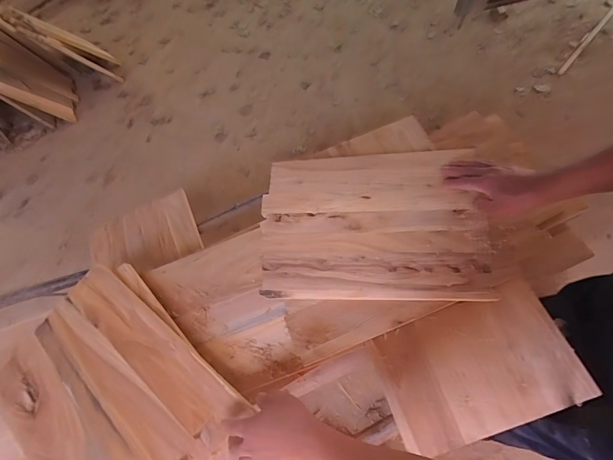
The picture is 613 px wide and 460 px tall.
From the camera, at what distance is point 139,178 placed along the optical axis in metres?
1.550

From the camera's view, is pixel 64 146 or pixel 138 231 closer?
pixel 138 231

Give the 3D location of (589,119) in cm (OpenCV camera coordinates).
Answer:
(137.8, -53.7, 159.2)

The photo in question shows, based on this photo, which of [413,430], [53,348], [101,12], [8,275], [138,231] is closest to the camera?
[413,430]

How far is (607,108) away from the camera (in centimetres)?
159.2

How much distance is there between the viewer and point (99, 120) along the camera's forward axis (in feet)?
5.657

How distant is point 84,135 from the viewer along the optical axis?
1680 mm

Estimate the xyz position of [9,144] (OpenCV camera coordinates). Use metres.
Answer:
(-1.486, -0.427, 1.638)

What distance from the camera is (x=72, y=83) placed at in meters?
1.820

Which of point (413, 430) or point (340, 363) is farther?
point (340, 363)

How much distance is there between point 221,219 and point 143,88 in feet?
4.441

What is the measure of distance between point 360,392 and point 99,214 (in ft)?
4.458

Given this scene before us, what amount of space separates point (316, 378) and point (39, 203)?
63.15 inches

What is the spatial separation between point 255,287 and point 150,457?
1.016 ft

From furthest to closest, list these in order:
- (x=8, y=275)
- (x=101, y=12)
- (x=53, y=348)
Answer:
(x=101, y=12), (x=8, y=275), (x=53, y=348)

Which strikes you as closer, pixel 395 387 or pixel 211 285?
pixel 395 387

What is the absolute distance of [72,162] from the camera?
1.611 metres

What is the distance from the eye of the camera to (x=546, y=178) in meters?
0.485

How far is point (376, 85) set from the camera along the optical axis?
167.3cm

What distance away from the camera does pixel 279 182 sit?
0.694 m

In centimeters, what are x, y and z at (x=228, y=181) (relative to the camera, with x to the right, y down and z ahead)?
(-37.3, -23.1, 156.8)

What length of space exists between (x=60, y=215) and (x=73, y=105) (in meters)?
0.675

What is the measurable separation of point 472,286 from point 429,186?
7.82 inches
